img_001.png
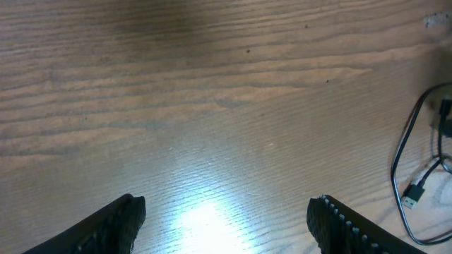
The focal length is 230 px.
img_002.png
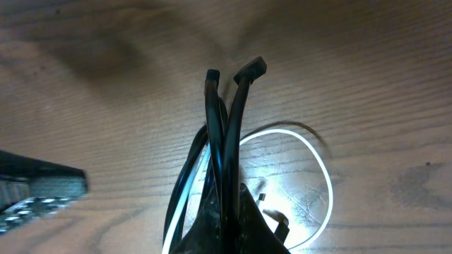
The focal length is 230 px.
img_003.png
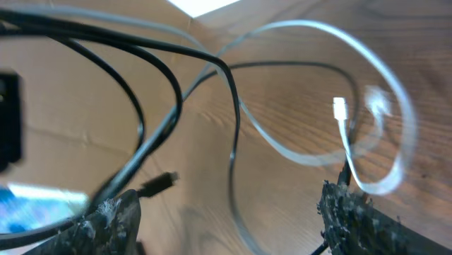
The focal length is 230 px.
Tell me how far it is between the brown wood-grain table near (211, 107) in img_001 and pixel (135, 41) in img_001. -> Approx. 10.2 cm
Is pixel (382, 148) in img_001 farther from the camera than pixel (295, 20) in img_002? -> Yes
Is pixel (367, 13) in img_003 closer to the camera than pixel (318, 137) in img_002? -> No
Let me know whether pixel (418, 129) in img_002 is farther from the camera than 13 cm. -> Yes
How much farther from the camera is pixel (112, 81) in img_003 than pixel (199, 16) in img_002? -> 63.4 cm
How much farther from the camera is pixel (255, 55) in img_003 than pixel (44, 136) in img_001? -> 29.2 cm
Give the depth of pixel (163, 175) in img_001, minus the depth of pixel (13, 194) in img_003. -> -53.2 cm
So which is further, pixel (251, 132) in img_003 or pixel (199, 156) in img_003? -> Pixel (199, 156) in img_003
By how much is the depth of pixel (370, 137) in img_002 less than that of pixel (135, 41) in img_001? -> 3.5 cm
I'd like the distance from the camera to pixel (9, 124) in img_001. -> Approx. 20.8 cm
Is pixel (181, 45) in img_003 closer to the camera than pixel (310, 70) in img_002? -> No
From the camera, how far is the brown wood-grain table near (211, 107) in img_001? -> Approx. 25.0 cm
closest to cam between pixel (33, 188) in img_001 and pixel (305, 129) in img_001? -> Pixel (33, 188) in img_001
